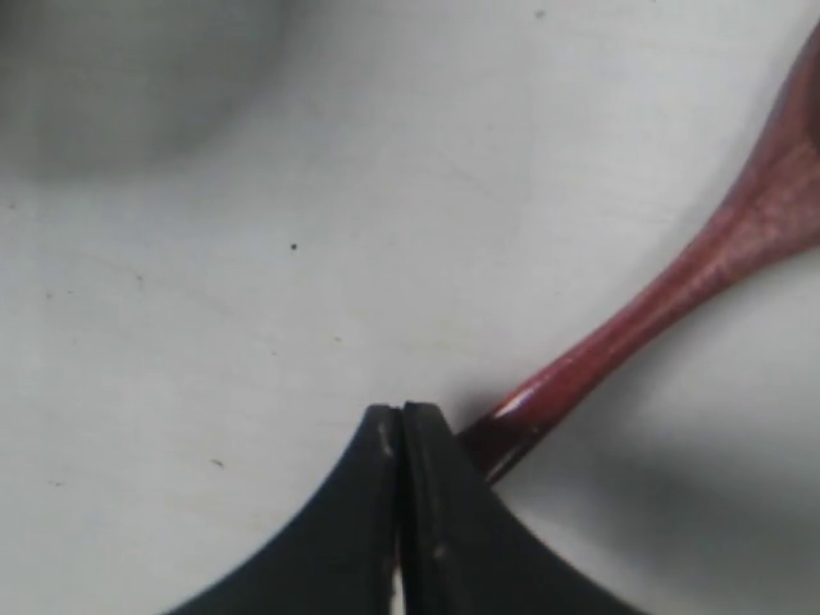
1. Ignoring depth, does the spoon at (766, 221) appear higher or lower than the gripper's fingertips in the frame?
Higher.
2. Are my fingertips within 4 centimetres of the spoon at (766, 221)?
No.
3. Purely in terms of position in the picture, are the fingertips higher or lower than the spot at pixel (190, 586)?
Higher.
